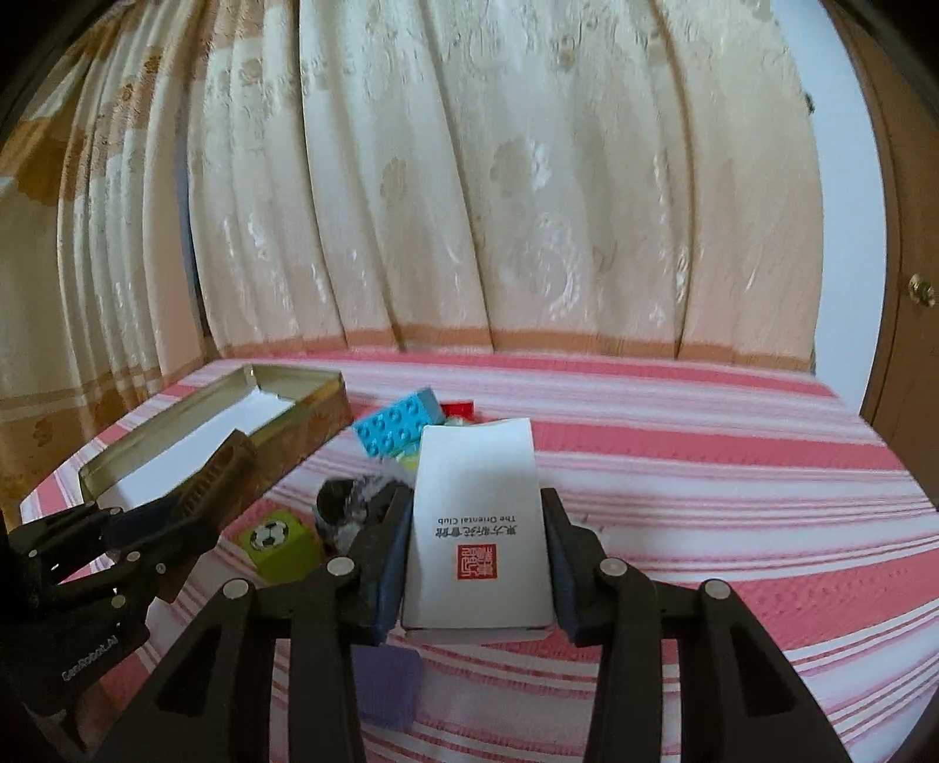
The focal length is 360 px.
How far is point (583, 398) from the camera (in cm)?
36.8
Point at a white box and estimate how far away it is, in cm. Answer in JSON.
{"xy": [477, 581], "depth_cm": 9.0}
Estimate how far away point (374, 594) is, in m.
0.071
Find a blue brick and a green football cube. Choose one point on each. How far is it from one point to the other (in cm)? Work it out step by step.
Blue brick: pixel (389, 430), depth ≈ 27.5 cm
Green football cube: pixel (281, 547), depth ≈ 17.0 cm
Difference in the image plane ≈ 7.3 cm
Depth difference = 27.5 − 17.0 = 10.5 cm
Distance = √(difference in the image plane² + depth difference²) = √(7.3² + 10.5²) = 12.8 cm
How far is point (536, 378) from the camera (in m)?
0.426
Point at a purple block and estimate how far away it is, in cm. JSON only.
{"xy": [386, 671], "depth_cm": 11.9}
